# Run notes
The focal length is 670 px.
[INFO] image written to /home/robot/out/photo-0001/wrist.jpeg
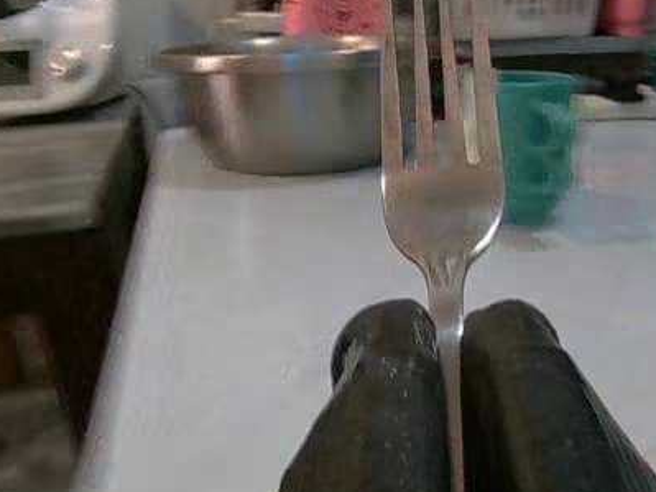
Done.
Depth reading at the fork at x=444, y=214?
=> 121 mm
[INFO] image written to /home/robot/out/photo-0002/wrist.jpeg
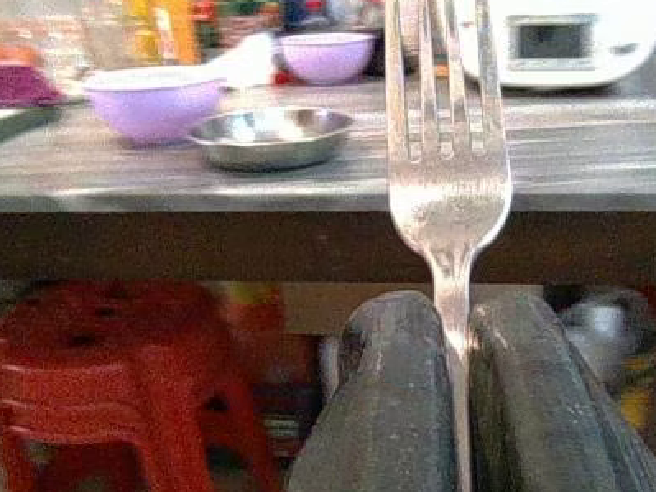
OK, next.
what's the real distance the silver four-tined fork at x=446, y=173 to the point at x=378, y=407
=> 67 mm
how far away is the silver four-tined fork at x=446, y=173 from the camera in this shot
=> 125 mm
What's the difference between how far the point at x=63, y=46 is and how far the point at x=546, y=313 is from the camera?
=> 1019 mm
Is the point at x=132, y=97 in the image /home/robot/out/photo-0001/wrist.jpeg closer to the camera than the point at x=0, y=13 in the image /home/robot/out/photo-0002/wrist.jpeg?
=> Yes
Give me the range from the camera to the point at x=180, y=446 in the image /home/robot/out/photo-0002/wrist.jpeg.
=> 870 mm
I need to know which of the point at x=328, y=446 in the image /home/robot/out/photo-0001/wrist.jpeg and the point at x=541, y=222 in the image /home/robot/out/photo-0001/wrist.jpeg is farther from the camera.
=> The point at x=541, y=222 in the image /home/robot/out/photo-0001/wrist.jpeg
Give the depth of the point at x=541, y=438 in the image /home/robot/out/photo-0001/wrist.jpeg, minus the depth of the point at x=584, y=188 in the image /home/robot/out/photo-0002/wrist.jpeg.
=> -456 mm
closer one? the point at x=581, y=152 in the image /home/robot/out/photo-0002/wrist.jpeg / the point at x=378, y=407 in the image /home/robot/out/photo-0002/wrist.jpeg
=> The point at x=378, y=407 in the image /home/robot/out/photo-0002/wrist.jpeg
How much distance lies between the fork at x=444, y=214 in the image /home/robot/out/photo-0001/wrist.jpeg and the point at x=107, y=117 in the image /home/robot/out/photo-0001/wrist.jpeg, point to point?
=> 858 mm
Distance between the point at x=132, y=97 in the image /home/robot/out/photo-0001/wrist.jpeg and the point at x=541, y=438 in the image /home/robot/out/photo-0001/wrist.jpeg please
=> 1052 mm
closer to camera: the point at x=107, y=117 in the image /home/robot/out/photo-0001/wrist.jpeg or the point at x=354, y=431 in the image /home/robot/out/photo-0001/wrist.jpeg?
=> The point at x=354, y=431 in the image /home/robot/out/photo-0001/wrist.jpeg
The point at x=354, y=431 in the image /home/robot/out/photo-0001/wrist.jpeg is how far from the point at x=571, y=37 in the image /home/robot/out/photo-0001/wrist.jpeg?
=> 939 mm
